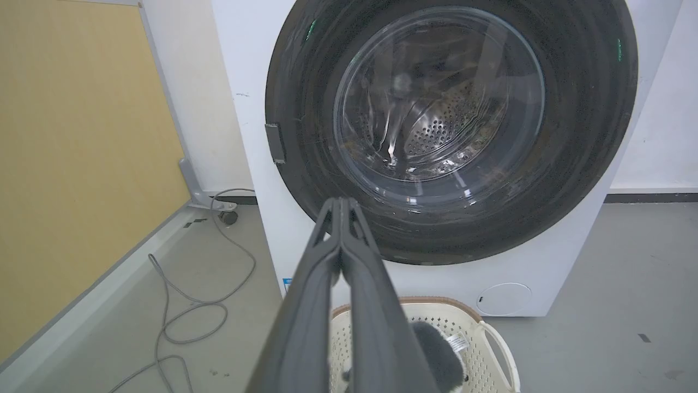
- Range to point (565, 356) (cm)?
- Looks like 54 cm.
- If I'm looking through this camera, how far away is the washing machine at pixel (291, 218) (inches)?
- Its depth is about 20 in.
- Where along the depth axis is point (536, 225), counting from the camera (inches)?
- Maybe 16 in.
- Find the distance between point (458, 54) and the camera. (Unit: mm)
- 370 mm from the camera.
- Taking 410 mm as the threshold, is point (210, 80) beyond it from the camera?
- yep
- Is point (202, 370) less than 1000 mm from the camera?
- yep
